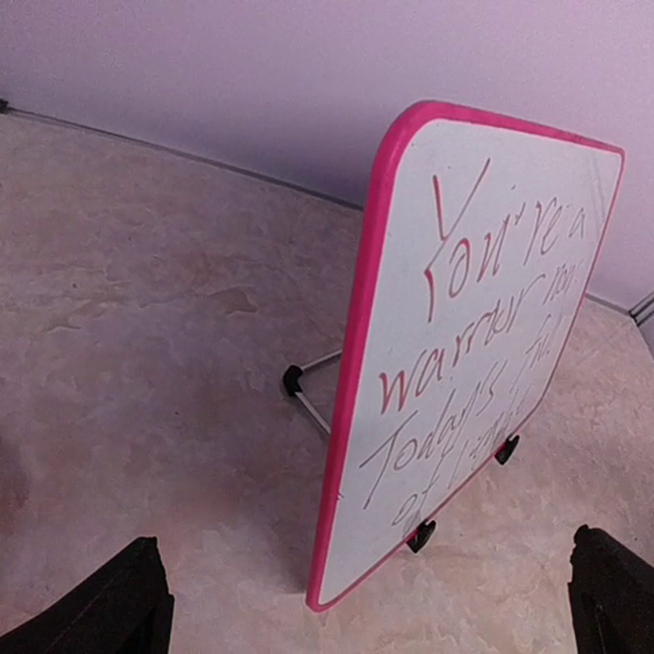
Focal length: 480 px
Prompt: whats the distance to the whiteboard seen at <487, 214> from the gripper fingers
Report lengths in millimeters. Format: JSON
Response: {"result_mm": 150}

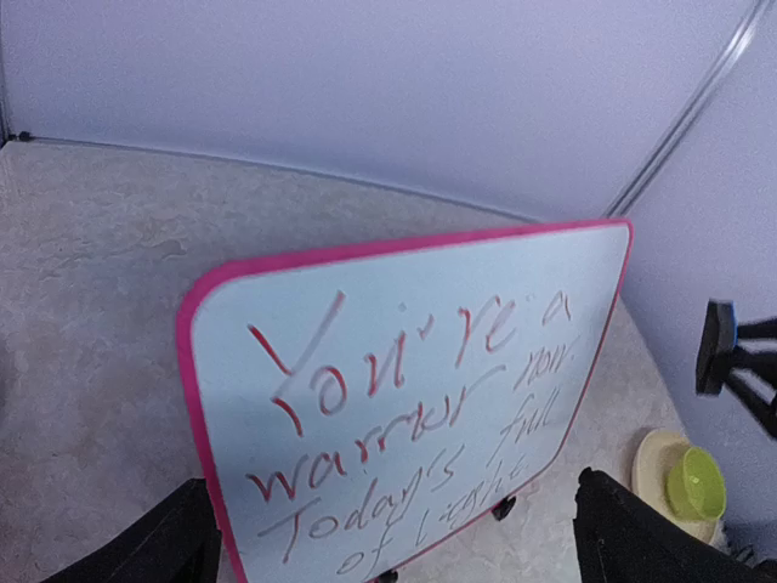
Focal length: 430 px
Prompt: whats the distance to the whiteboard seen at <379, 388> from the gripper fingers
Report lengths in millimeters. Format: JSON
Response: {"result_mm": 110}

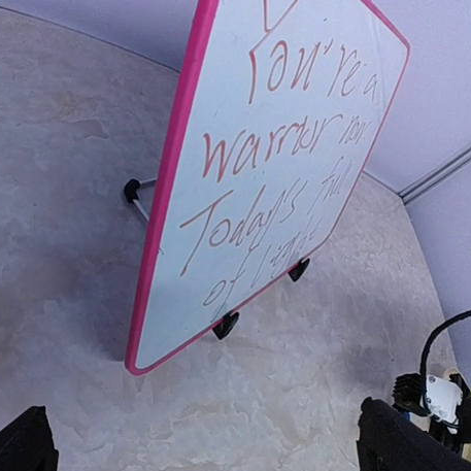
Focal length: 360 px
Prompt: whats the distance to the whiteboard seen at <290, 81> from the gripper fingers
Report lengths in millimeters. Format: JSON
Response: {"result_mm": 172}

